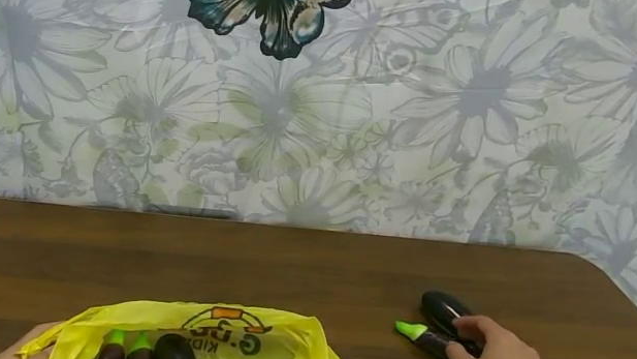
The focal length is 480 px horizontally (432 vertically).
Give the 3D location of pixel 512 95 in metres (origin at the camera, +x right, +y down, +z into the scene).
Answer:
(0.255, -0.127, 0.691)

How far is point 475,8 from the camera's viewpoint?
22.71 inches

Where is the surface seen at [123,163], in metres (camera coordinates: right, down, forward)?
(-0.278, -0.021, 0.656)

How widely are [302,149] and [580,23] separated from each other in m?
0.389

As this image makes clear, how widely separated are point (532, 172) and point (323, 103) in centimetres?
34.2

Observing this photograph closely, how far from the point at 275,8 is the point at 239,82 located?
0.402 feet

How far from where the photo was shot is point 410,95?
2.145ft

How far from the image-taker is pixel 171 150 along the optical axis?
0.677m

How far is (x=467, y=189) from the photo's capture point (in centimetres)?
78.5

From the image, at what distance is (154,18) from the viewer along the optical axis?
1.692 ft

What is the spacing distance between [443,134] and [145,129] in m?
0.404

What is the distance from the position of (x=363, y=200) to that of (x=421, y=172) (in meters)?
0.101

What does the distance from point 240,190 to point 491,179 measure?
36.8cm

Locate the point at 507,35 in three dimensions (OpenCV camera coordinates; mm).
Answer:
(226, -195, 614)

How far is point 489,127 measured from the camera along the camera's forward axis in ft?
2.371

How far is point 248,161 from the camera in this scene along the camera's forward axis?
695 mm

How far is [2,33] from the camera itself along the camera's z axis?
50.0cm

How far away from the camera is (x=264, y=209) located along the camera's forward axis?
2.483 ft
